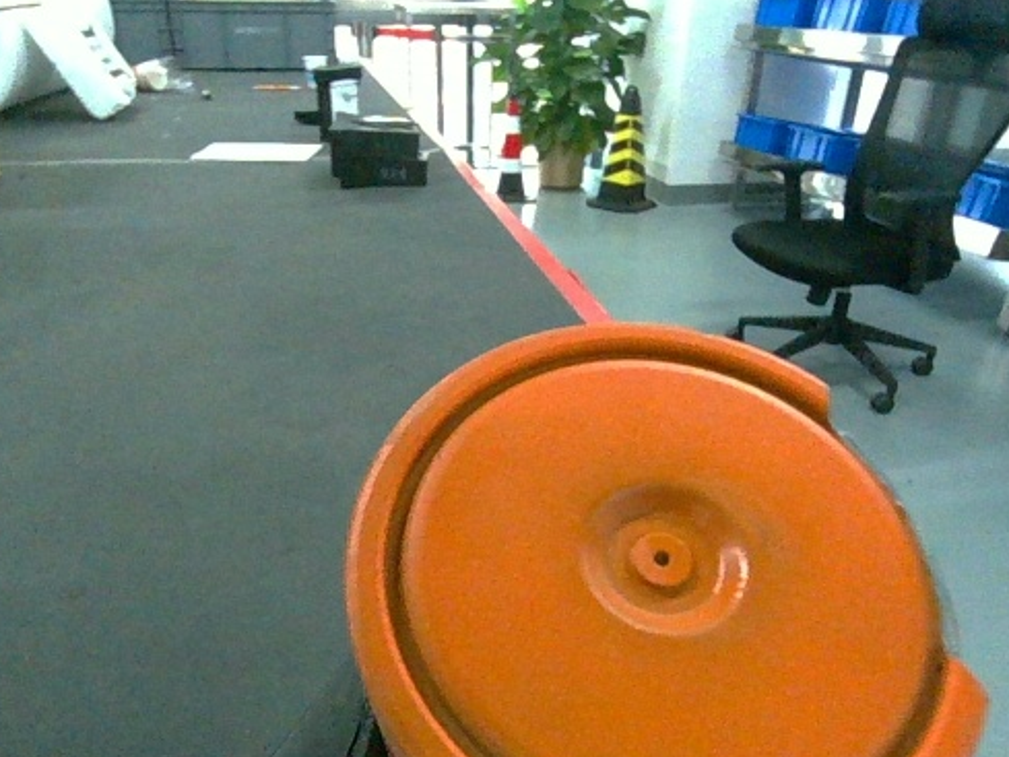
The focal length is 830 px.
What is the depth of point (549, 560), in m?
0.065
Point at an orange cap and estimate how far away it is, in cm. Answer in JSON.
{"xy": [644, 613], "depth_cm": 6.4}
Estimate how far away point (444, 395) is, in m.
0.069
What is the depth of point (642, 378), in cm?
6.8
